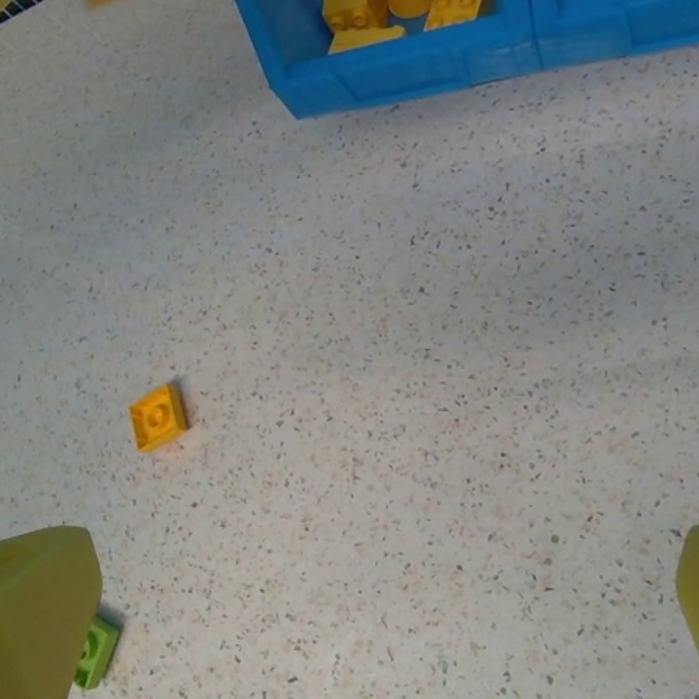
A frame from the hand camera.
What's the left-right separation from the fingertips to the blue bin near x=551, y=22 in millimetres?

right 82 millimeters

Going by the picture from the wrist, should the gripper shift up or shift down to point at the blue bin near x=551, y=22?

up

Forward distance along the gripper's pointing direction, fingertips to the blue bin near x=551, y=22 in millimetres?

about 263 millimeters

